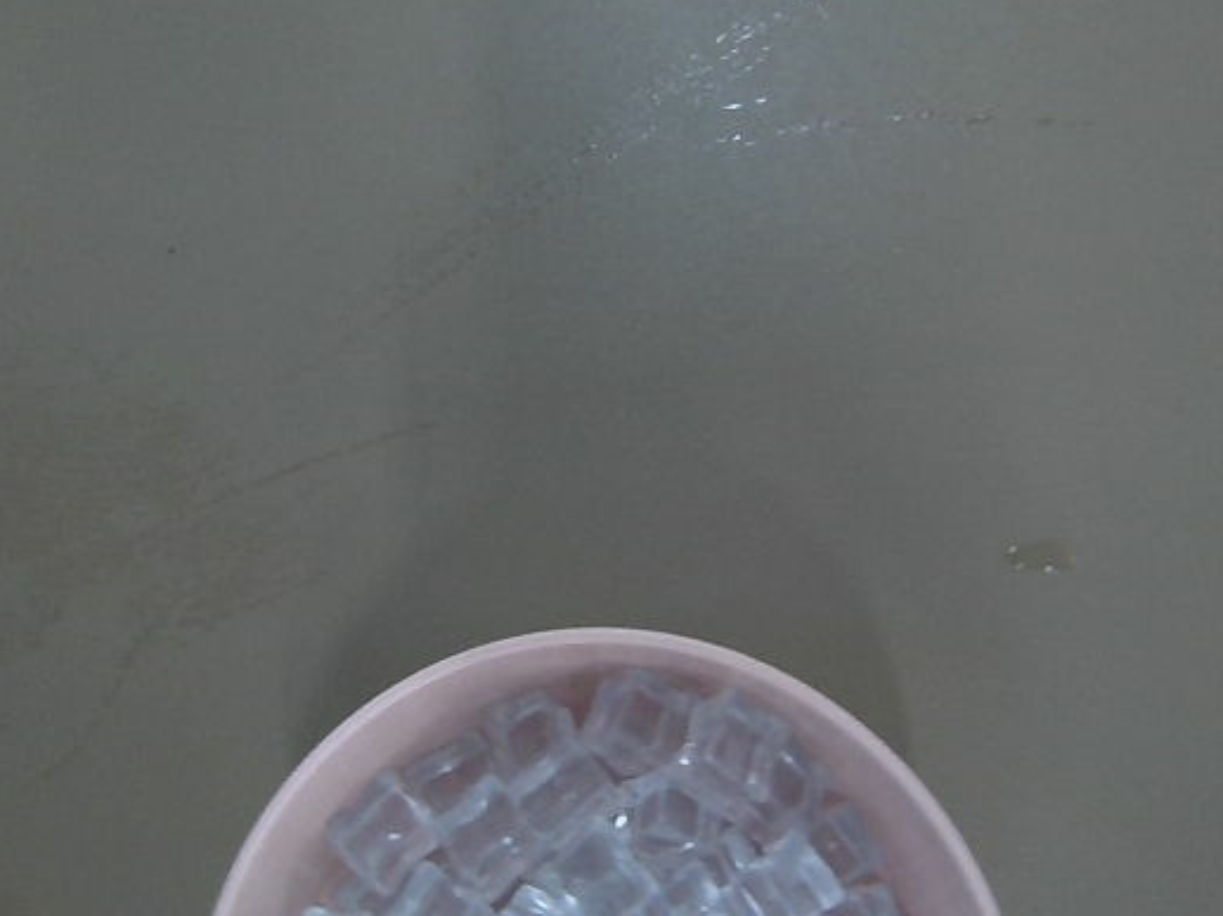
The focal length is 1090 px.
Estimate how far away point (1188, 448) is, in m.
0.36
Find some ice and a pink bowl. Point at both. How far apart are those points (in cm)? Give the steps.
Ice: at (384, 831), depth ≈ 30.6 cm
Pink bowl: at (285, 867), depth ≈ 28.7 cm
Offset across the image ≈ 2.2 cm
Depth offset = 30.6 - 28.7 = 1.9 cm
Distance = sqrt(offset across the image^2 + depth offset^2) = sqrt(2.2^2 + 1.9^2) = 2.9 cm
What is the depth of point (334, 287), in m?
0.39
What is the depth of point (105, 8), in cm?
41.0
